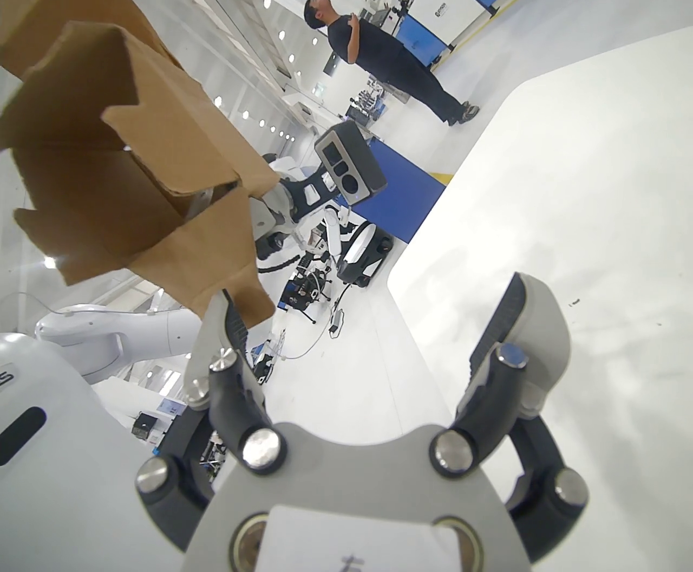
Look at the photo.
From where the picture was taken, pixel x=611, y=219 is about 28.5 centimetres away.
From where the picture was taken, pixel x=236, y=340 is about 10.4 centimetres away.
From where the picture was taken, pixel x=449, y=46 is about 409.2 centimetres away.
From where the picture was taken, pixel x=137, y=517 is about 26.1 centimetres away.
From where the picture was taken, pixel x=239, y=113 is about 550.9 centimetres away.
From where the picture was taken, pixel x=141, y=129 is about 7.8 centimetres away.
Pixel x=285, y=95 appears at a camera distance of 543.2 centimetres.
